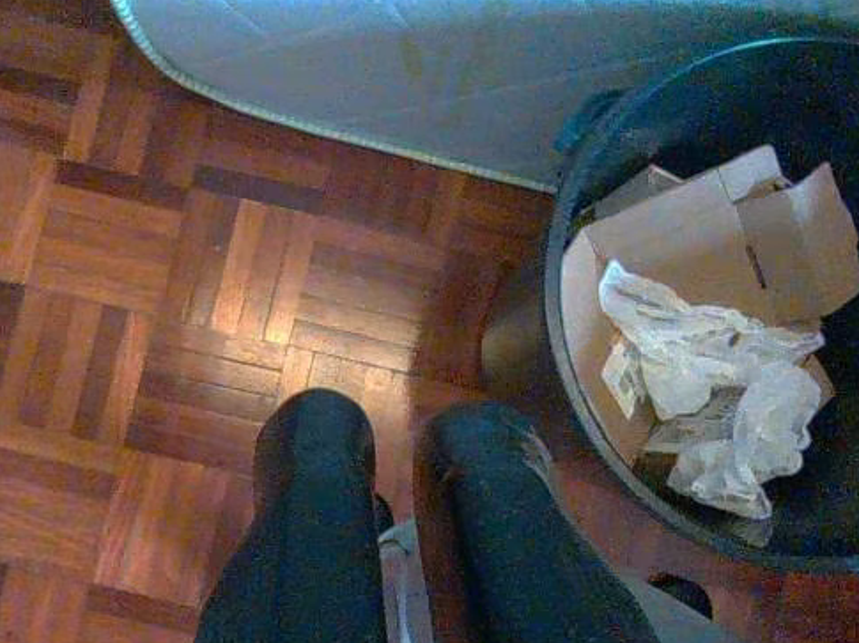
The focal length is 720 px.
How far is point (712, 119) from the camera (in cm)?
45.1
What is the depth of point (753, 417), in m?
0.479
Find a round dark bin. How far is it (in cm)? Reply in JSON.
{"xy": [819, 96], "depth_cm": 41.8}
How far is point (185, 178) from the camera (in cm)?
66.0
